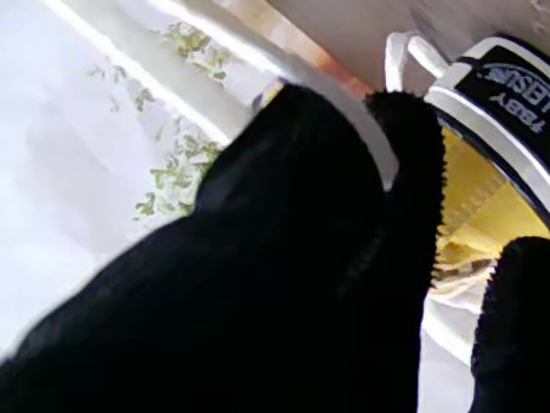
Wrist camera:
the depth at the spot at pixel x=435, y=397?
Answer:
approximately 47.3 centimetres
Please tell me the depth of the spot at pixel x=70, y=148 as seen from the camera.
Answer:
approximately 67.0 centimetres
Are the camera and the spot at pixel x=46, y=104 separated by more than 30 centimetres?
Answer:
yes
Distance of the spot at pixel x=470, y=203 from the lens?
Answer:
approximately 20.8 centimetres
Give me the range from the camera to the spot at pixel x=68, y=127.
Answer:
approximately 67.7 centimetres
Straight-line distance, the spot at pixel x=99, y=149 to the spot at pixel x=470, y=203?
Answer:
approximately 49.1 centimetres
